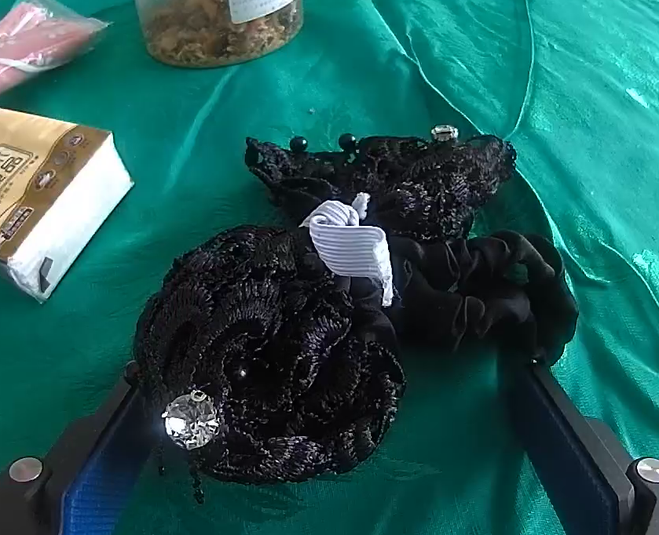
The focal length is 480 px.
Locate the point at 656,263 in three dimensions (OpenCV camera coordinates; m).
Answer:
(0.110, 0.000, 0.137)

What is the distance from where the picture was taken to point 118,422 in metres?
0.087

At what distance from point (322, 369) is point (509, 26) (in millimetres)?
221

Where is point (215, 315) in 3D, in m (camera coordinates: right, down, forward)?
(-0.021, 0.009, 0.088)

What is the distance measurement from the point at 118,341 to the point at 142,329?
36 mm

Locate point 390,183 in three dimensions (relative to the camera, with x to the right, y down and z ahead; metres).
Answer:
(0.016, -0.022, 0.125)

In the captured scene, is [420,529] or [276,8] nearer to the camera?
[420,529]

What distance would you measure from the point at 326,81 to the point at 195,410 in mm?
153

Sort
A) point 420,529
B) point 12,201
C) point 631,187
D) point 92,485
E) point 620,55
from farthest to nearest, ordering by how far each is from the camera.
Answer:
1. point 620,55
2. point 631,187
3. point 12,201
4. point 420,529
5. point 92,485

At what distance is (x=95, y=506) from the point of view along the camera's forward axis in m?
0.073

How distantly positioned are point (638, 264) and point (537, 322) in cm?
5.8

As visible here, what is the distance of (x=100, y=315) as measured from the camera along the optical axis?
0.435 ft

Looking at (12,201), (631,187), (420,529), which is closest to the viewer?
(420,529)

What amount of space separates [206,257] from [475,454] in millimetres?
78

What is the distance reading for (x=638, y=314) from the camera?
126 millimetres

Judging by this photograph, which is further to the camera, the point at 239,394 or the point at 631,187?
the point at 631,187

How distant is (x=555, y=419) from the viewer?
3.44 inches

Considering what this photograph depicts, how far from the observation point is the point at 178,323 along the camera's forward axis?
9.2cm

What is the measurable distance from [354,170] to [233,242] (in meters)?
0.049

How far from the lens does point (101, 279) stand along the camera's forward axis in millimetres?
139

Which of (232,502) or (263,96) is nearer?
(232,502)

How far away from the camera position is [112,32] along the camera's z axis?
9.08 inches

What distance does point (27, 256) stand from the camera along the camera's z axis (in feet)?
0.401
